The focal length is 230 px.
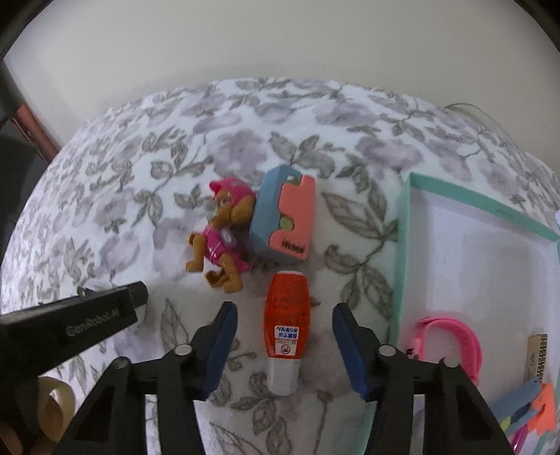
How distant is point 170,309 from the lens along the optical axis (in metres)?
0.15

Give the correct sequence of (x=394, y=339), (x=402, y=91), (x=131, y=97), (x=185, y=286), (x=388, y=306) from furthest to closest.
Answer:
(x=131, y=97) > (x=402, y=91) > (x=185, y=286) > (x=388, y=306) > (x=394, y=339)

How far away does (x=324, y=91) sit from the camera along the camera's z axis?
27.1 centimetres

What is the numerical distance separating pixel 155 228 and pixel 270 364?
0.16 meters

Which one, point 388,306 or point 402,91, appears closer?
point 388,306

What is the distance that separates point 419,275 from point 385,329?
47mm

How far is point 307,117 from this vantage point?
0.24 meters

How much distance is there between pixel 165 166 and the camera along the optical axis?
0.24m

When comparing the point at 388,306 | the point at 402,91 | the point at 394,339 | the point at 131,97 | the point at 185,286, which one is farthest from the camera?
the point at 131,97

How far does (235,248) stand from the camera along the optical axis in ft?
0.48

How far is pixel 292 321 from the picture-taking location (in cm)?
12.1

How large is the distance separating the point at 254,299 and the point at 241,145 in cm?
16.0

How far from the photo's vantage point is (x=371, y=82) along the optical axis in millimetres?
296

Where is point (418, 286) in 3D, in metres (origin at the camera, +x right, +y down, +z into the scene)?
(0.097, 0.039, 0.133)

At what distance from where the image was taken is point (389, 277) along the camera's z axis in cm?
14.3

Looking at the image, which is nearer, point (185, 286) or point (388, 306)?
point (388, 306)

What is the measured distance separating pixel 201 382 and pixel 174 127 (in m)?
0.32

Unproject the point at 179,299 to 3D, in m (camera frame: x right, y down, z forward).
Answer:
(-0.078, 0.053, 0.154)

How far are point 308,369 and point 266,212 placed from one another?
0.10 m

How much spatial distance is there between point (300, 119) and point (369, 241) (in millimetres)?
162

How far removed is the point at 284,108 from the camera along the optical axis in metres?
0.26

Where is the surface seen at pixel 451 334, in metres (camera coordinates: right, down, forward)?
(0.120, 0.071, 0.111)
